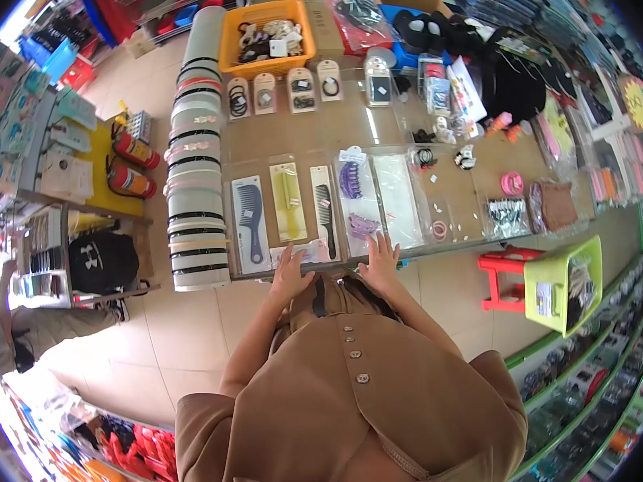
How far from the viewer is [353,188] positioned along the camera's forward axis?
630 mm

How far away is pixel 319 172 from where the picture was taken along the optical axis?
652 millimetres

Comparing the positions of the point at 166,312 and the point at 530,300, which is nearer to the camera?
the point at 530,300

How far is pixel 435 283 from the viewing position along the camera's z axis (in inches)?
53.85

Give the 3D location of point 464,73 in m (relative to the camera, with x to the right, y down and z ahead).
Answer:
(0.457, -0.527, 0.546)

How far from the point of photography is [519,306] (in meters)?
1.182

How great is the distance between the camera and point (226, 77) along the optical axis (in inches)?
23.72

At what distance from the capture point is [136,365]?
48.52 inches

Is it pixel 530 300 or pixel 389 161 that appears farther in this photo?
pixel 530 300

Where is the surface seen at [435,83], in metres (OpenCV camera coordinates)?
(0.378, -0.514, 0.624)

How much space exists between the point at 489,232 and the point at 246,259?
741 mm

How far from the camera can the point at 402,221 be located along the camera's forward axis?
2.134ft

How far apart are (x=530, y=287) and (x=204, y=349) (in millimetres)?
1849

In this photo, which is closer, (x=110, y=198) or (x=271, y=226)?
(x=271, y=226)

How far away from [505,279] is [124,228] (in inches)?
103.48

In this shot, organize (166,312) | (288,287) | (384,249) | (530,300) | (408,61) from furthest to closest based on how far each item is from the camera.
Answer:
(166,312) > (530,300) > (408,61) > (384,249) > (288,287)

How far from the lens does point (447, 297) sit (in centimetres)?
138.7

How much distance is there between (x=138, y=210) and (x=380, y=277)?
4.949 feet

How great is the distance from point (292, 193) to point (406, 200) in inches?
12.38

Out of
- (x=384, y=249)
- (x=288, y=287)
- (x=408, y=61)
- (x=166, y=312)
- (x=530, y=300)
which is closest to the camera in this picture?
(x=288, y=287)

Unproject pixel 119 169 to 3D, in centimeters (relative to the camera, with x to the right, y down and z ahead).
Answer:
(-109.0, -39.3, 96.1)

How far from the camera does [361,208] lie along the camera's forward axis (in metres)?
0.631

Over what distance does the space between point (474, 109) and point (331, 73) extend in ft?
1.501
